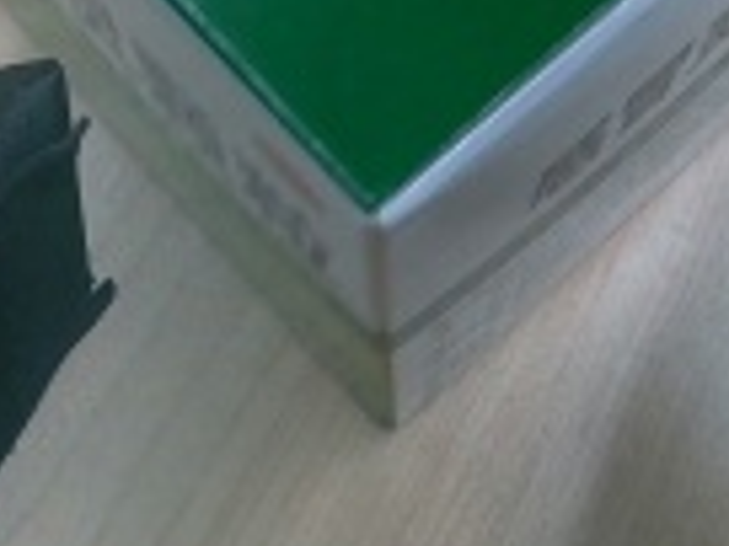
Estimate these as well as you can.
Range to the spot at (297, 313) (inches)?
5.2 in
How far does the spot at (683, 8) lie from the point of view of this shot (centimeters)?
8.4 cm
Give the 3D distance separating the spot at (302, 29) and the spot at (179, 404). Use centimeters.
7.8 cm
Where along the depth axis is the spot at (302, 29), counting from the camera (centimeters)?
7.7 cm
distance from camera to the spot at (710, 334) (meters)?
0.145 m
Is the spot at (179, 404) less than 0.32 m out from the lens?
Yep
